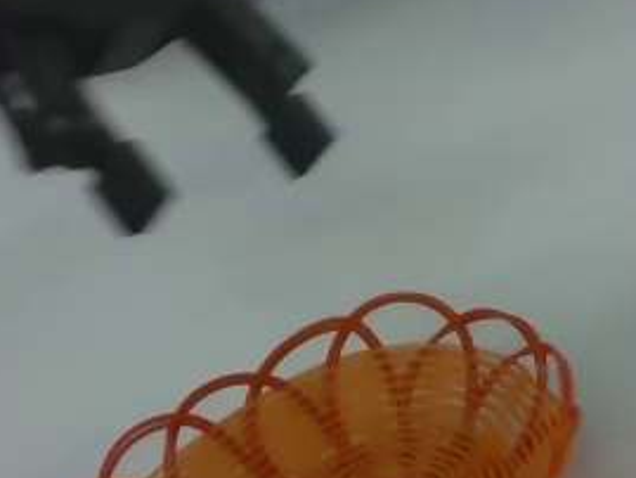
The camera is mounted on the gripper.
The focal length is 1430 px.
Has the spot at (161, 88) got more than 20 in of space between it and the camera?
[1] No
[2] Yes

2

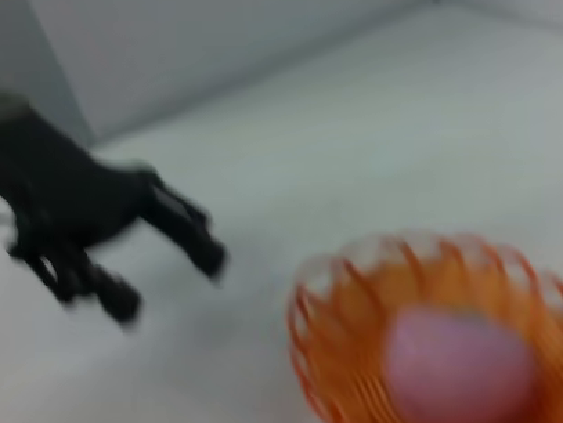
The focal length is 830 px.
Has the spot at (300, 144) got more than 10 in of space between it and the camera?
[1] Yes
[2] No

1

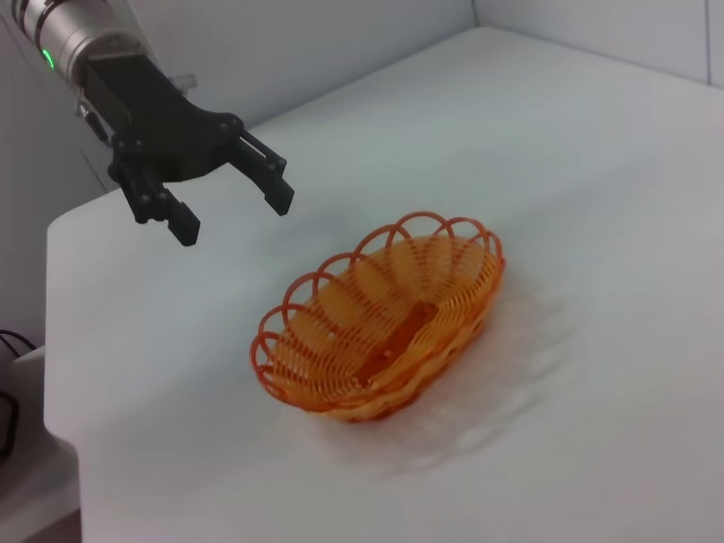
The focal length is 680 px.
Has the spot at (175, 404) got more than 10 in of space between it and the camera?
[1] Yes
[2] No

1

